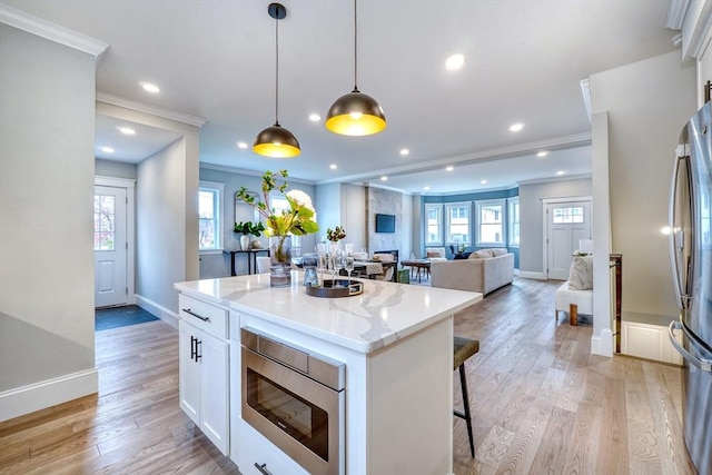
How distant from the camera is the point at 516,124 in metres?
4.12

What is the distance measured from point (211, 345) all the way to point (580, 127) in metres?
5.14

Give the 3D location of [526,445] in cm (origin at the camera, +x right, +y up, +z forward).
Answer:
(100, -121, 179)

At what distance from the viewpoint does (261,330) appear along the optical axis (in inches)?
52.7

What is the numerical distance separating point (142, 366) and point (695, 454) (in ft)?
12.9

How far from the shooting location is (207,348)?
5.53ft

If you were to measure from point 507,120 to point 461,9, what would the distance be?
92.1 inches

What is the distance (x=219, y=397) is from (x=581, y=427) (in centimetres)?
219

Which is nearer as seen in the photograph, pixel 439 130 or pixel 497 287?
pixel 439 130

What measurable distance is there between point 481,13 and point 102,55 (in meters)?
2.96

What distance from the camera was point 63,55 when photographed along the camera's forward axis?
7.55 feet

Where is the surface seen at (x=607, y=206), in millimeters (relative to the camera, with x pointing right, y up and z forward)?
(2355, 291, 2865)

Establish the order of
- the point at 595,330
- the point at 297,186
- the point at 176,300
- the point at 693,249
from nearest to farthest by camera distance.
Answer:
the point at 693,249 → the point at 595,330 → the point at 176,300 → the point at 297,186

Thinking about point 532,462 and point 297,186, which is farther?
point 297,186

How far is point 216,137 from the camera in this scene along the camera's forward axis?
4.68 m

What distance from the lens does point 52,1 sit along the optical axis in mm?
1991

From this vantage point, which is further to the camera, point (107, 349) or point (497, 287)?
point (497, 287)

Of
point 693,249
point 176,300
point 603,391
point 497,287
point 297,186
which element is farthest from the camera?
point 297,186

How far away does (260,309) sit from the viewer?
1310mm

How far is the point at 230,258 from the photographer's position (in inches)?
258

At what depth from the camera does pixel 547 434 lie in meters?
1.88

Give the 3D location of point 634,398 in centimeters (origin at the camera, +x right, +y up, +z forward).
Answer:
(204, -118, 224)

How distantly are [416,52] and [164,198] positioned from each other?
384cm
